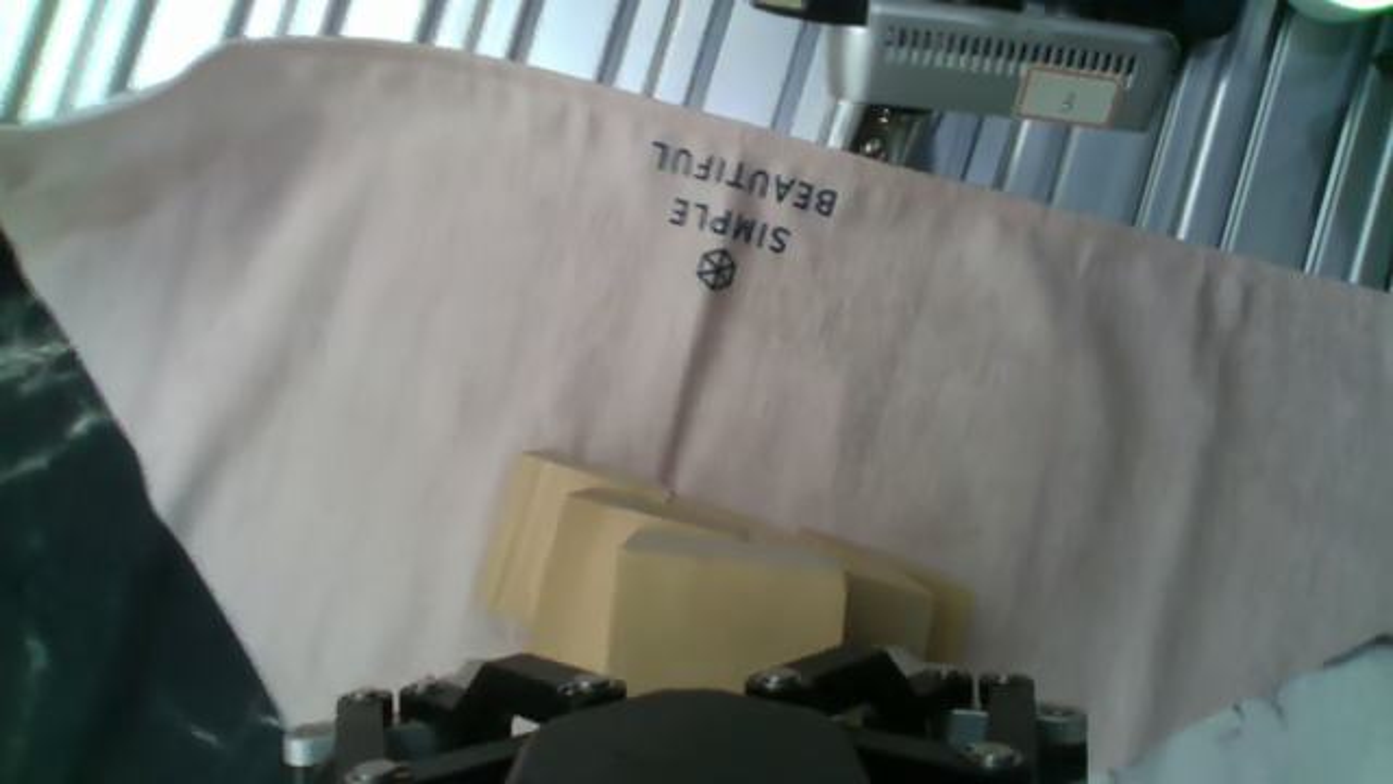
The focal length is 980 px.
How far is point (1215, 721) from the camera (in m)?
0.424
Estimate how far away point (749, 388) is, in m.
0.426
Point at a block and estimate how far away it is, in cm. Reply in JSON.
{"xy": [728, 602], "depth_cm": 25.6}
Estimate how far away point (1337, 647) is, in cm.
42.7
